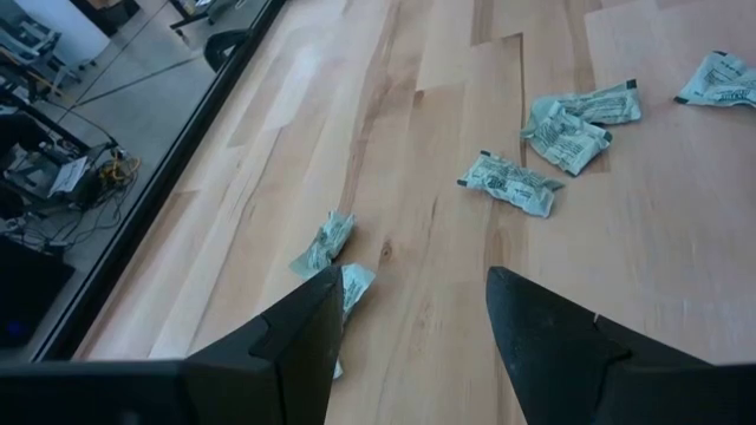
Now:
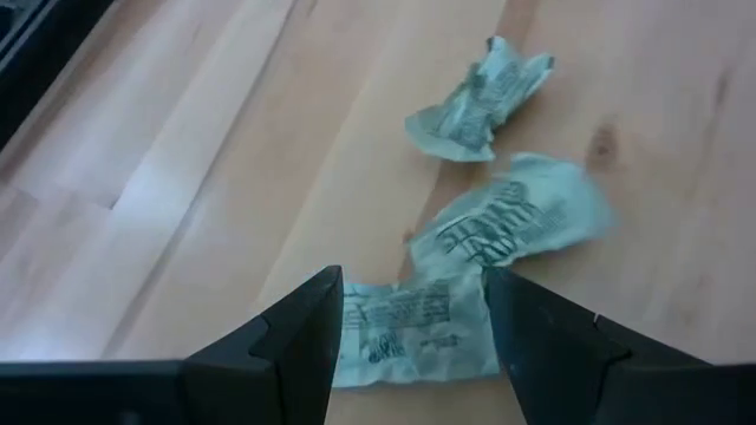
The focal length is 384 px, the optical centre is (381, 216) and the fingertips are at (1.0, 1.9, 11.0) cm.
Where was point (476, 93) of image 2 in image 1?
[323, 242]
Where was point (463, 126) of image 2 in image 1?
[317, 260]
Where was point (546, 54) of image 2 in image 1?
[352, 214]
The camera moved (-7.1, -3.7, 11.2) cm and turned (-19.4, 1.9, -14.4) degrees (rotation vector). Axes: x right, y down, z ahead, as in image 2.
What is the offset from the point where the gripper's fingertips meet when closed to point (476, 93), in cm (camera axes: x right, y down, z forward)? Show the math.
In image 1: (323, 242)
Lens distortion: small
With the camera's turn undone = (323, 242) rotated by (19.4, -1.9, 14.4) degrees = (319, 92)
Parallax in x = 319 - 476 = -157 px
Pixels from centre = 319 - 381 = -62 px
Depth = (focal length · move right - pixels from centre · move ahead) / parallax = (384 · (-7.1) - (-62) · 11.2) / (-157) = (-2726.4 - (-694.4)) / (-157) = -2032 / (-157) = 12.9 cm
Right of the camera = (x - centre x) · depth / focal length = (476 - 381) · 12.9 / 384 = 3.2 cm
Down from the camera = (y - centre y) · depth / focal length = (93 - 216) · 12.9 / 384 = -4.1 cm
From the fingertips = (right, down, depth) - fingertips = (3.2, -4.1, 12.9) - (1.0, 1.9, 11.0) = (2.2, -6.0, 1.9) cm
Between the fingers? no
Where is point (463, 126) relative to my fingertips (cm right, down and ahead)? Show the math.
In image 1: (317, 260)
Lens distortion: small
With the camera's turn undone = (317, 260) rotated by (19.4, -1.9, 14.4) degrees = (309, 110)
Parallax in x = 309 - 463 = -154 px
Pixels from centre = 309 - 381 = -72 px
Depth = (focal length · move right - pixels from centre · move ahead) / parallax = (384 · (-7.1) - (-72) · 11.2) / (-154) = (-2726.4 - (-806.4)) / (-154) = -1920 / (-154) = 12.5 cm
Right of the camera = (x - centre x) · depth / focal length = (463 - 381) · 12.5 / 384 = 2.7 cm
Down from the camera = (y - centre y) · depth / focal length = (126 - 216) · 12.5 / 384 = -2.9 cm
From the fingertips = (right, down, depth) - fingertips = (2.7, -2.9, 12.5) - (1.0, 1.9, 11.0) = (1.7, -4.8, 1.5) cm
Between the fingers? no
